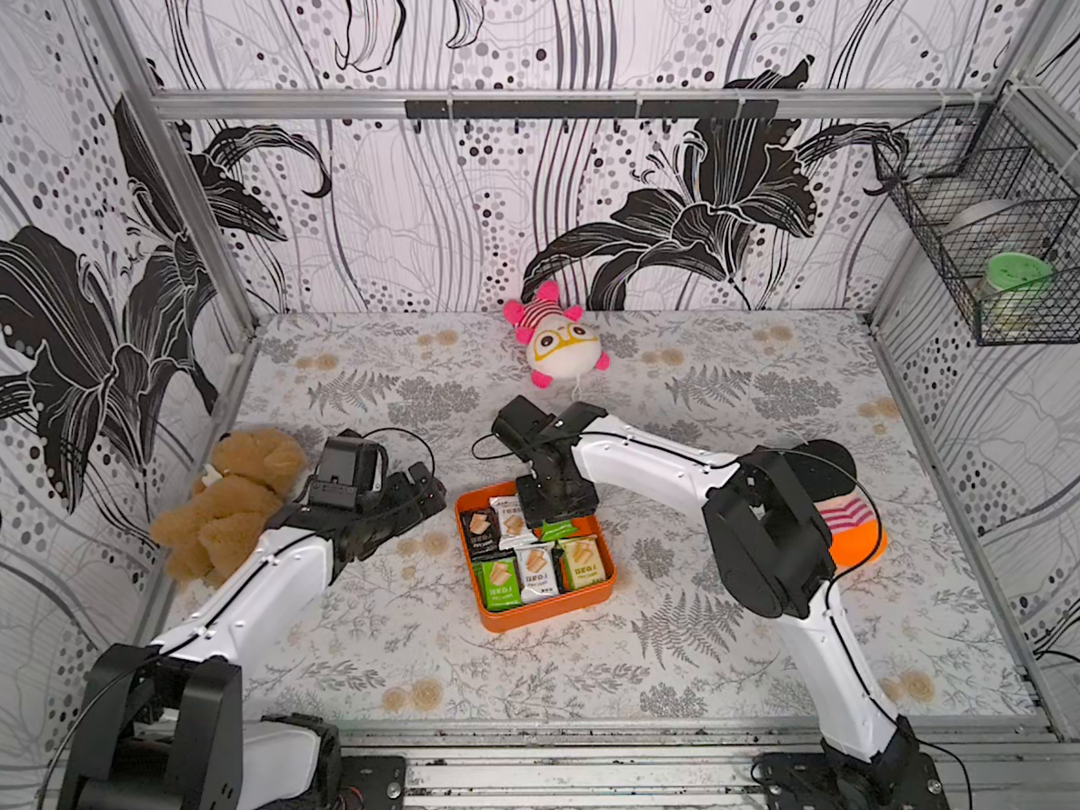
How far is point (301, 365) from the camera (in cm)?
117.5
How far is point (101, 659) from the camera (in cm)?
43.4
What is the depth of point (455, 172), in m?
1.051
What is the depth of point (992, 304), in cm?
82.7
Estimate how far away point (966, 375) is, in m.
1.039
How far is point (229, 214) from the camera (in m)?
1.089
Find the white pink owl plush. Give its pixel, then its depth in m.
(558, 345), 1.098 m
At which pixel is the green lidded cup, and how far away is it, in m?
(1015, 278), 0.803 m
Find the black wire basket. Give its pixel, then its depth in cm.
(1032, 241), 82.6 cm
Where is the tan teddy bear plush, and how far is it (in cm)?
(253, 467), 93.0 cm
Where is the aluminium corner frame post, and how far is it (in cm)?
(175, 166), 99.5 cm
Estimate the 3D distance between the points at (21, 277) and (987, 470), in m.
1.286
